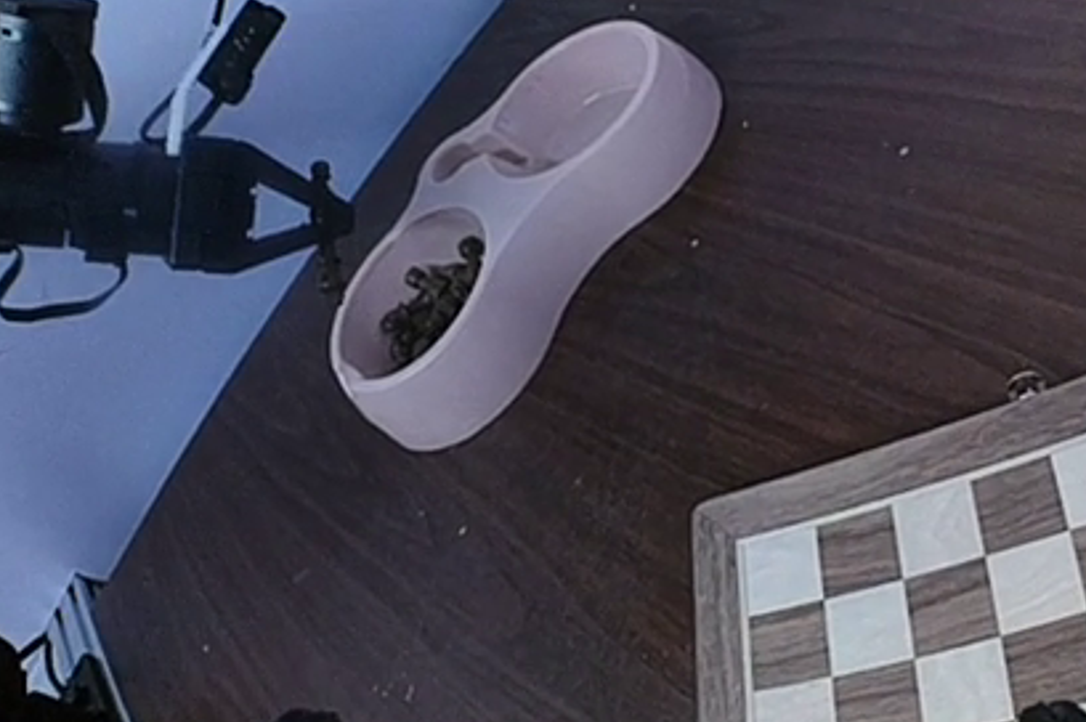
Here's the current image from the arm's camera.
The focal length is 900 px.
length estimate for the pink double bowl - 285 millimeters
